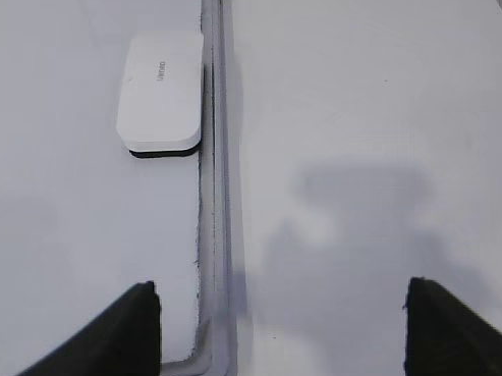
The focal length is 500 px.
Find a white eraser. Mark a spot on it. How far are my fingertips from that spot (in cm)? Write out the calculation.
Where the fingertips would meet: pixel (281, 312), depth ~ 12.1 cm
White eraser: pixel (160, 99), depth ~ 38.4 cm
Ahead = object depth - fingertip depth = 38.4 - 12.1 = 26.3 cm
Right of the fingertips ~ -9.5 cm
Down from the fingertips ~ -10.8 cm
Total distance = sqrt(ahead**2 + right**2 + down**2) = sqrt(26.3**2 + (-9.5)**2 + (-10.8)**2) = 30.0 cm
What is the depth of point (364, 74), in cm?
46.2
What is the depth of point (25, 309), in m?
0.316
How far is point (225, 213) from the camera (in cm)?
36.5
